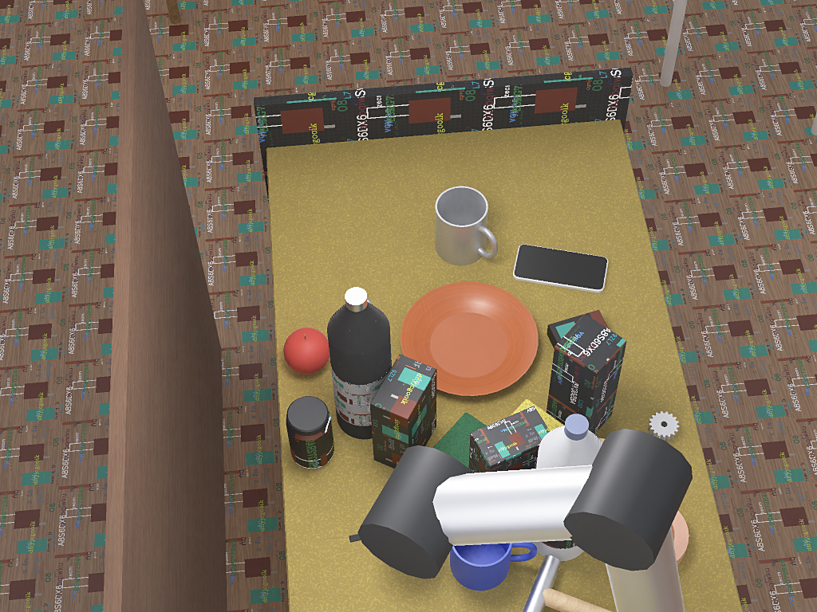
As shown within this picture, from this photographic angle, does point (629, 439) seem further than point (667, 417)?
No

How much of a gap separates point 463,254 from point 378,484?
42.7cm

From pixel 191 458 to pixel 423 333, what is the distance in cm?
44.2

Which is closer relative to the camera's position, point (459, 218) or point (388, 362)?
point (388, 362)

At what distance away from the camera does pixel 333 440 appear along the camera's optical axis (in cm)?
207.4

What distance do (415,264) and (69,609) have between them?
98.3cm

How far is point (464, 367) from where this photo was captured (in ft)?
7.17

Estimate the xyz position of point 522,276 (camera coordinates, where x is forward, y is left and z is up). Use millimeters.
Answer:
(2281, -187, 47)

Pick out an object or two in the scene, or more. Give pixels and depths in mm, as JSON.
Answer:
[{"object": "phone", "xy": [560, 268], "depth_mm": 2289}, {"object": "box", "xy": [586, 373], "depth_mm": 1960}]

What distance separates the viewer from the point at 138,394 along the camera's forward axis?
1.80m

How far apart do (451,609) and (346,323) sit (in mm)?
428

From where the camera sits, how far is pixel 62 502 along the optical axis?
278.7cm

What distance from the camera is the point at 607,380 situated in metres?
2.00

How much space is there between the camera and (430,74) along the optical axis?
345.7 cm

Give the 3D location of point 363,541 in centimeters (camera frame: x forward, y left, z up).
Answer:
(150.8, 4.9, -25.4)

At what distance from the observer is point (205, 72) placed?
347.3 cm

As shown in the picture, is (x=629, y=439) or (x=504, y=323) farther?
(x=504, y=323)

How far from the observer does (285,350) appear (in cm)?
215.7
